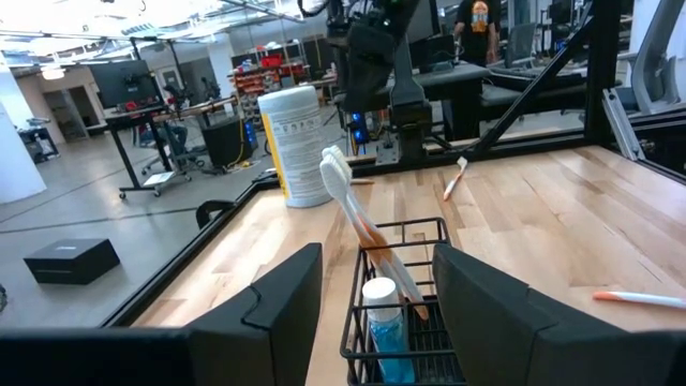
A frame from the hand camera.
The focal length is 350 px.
[request] Please tell me the depth of point (424, 208) as seen from the camera. [cm] Digits only.
[reply] 54.3
[request] So how far away from us is point (643, 193) in this picture? [cm] Digits only.
[reply] 46.3
[request] If I'm looking through this camera, how far away is point (661, 295)? [cm] Digits only.
[reply] 30.9
[request] Identify whichever of point (50, 300) and point (233, 28) lies farther from the camera.
[reply] point (233, 28)
[request] How far apart are point (643, 193) and point (233, 28) in real space, point to point? [cm] Digits only.
[reply] 460.0
[request] Where along the depth axis is point (254, 236), counting from the camera? [cm] Digits only.
[reply] 57.0
[request] how far away is point (661, 295) from point (424, 208)
[cm] Digits only.
[reply] 29.2
[request] What is the depth value of point (445, 190)? [cm] Digits only.
[reply] 58.9
